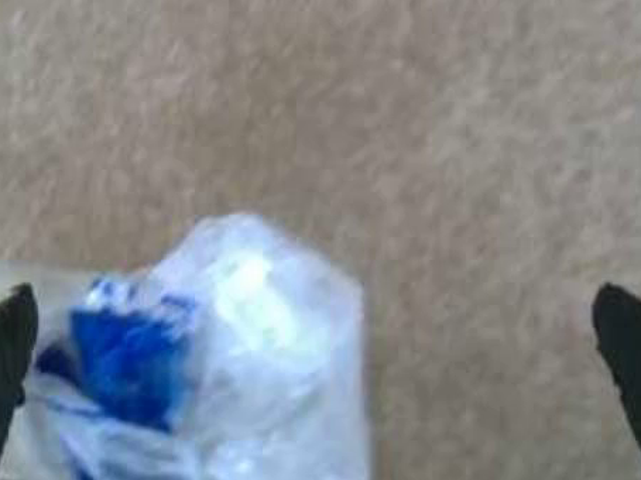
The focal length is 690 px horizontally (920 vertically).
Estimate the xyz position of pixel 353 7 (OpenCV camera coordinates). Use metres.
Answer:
(0.012, -0.069, 0.284)

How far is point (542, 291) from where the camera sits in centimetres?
23.7

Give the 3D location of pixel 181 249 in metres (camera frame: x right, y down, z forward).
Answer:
(-0.045, 0.002, 0.219)

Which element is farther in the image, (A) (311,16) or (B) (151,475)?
(A) (311,16)

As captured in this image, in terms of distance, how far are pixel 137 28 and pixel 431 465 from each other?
0.171 m

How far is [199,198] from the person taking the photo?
24.6 centimetres

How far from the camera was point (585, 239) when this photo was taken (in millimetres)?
245

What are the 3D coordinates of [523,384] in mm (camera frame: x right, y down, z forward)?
(64, 35, 223)

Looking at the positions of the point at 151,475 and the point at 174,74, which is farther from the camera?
the point at 174,74

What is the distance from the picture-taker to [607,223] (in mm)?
248

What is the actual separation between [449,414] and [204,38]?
14.5 cm

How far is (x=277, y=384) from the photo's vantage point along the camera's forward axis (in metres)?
0.211

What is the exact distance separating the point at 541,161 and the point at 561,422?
0.247 ft

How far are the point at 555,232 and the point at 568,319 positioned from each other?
2.6cm

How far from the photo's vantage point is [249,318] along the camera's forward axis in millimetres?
210

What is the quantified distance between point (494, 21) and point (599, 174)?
0.205 feet

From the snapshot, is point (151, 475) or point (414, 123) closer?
point (151, 475)

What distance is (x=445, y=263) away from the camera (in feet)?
0.786

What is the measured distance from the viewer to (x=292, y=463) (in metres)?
0.205

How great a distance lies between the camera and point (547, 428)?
217 millimetres

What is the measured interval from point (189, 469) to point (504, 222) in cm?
12.7
